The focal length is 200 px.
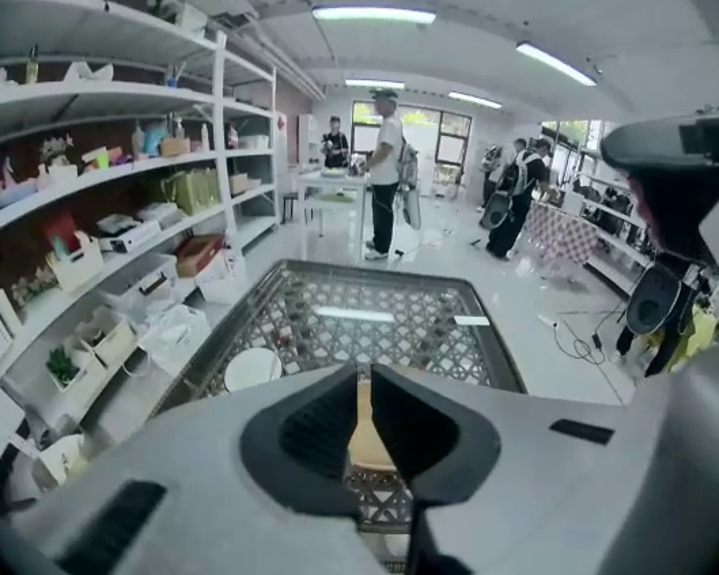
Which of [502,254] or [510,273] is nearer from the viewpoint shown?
[510,273]

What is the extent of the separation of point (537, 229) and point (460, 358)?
2.79 metres

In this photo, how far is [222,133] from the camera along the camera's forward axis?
1.18 meters

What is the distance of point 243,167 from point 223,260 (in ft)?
4.76

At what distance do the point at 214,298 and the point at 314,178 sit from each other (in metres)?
1.22

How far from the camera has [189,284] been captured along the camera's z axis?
4.018 feet

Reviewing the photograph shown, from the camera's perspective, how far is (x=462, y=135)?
186.14 inches

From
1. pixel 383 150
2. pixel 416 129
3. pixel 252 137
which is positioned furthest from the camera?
pixel 416 129

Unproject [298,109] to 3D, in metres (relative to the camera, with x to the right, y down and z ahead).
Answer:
(-1.500, -4.227, 3.768)

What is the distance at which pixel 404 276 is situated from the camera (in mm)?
608

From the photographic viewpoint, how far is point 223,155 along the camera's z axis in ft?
4.17

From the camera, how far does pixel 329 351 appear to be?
15.58 inches

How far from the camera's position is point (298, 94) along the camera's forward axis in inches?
137.71

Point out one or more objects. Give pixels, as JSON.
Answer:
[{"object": "container", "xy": [366, 430]}]

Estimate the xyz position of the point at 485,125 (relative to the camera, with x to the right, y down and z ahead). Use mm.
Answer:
(3762, -4699, 4384)

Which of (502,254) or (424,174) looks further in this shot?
(424,174)

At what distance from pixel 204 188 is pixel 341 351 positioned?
5.382 feet

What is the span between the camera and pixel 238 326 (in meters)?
0.42
